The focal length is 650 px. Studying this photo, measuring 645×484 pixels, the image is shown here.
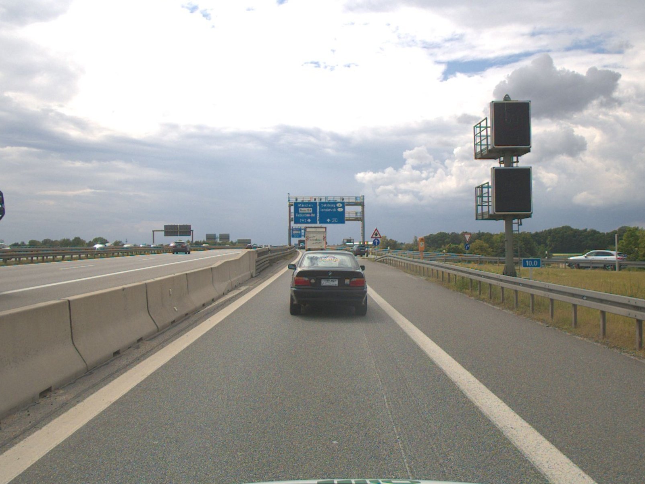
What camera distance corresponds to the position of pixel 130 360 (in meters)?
8.56

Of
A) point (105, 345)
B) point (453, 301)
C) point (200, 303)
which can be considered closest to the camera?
point (105, 345)

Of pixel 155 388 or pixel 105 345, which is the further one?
pixel 105 345

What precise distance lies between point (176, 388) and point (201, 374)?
2.38 ft

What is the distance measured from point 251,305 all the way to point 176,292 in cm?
302

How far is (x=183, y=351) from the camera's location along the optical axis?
365 inches

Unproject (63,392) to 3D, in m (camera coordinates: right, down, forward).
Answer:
(-2.66, 1.48, 6.76)

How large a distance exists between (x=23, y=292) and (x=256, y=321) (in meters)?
10.4

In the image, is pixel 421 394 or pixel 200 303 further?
pixel 200 303

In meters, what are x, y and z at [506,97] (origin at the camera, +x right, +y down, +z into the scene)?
(6.72, -5.06, 23.67)

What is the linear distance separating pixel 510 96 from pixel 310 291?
1443cm

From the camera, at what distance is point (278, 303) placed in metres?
16.7

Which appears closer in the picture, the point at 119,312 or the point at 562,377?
the point at 562,377

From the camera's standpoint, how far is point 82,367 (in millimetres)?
7432

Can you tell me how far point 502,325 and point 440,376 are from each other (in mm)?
5423

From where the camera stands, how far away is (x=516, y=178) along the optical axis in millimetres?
23193

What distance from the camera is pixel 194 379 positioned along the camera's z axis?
7330 mm

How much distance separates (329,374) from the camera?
7.56m

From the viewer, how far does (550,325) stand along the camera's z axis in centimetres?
1315

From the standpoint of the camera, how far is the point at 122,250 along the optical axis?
217 ft

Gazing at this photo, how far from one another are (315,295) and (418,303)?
5.28 metres

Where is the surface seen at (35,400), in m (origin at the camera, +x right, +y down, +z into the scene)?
(-2.70, 1.42, 6.19)

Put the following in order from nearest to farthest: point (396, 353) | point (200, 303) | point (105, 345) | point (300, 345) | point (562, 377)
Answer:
point (562, 377) → point (105, 345) → point (396, 353) → point (300, 345) → point (200, 303)
